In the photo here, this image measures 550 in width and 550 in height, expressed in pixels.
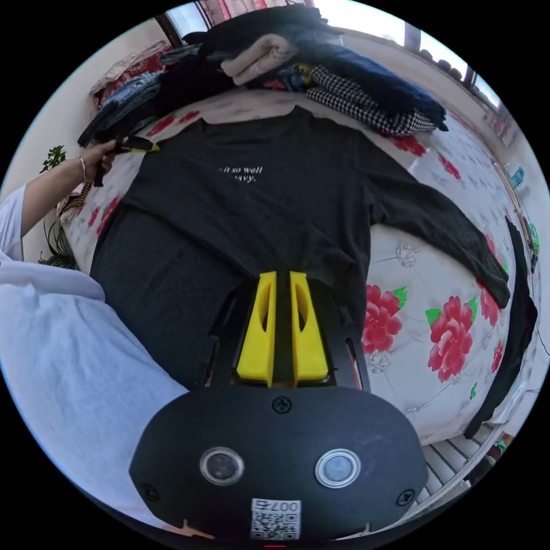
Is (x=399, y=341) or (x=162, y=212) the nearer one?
(x=399, y=341)

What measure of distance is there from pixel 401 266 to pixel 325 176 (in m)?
0.170

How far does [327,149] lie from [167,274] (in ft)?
1.072

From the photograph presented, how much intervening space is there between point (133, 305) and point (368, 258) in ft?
1.150

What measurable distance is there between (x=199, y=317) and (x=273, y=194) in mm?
194

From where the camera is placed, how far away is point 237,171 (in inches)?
8.82

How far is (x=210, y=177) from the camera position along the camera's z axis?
21.6 cm

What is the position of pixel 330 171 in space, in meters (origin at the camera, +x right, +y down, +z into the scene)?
(0.083, -0.165, 0.202)

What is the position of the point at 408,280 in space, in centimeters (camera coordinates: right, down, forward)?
(18.7, -0.1, 18.0)

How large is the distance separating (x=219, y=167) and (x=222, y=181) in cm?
4.8

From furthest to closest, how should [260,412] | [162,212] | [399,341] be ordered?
[162,212]
[399,341]
[260,412]

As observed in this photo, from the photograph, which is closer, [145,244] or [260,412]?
[260,412]

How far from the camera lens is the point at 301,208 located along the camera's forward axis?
199 millimetres

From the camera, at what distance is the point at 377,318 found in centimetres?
17.9

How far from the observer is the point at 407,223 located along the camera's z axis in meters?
0.181

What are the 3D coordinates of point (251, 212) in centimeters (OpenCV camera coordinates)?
(-3.2, -9.3, 20.3)

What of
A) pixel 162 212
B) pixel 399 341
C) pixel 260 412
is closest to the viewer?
pixel 260 412

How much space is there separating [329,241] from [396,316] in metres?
0.136

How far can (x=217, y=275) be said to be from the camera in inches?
7.90

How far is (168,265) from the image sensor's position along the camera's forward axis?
0.683ft

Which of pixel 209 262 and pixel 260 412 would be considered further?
pixel 209 262

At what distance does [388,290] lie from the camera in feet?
0.599

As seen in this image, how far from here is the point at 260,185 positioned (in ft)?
0.694
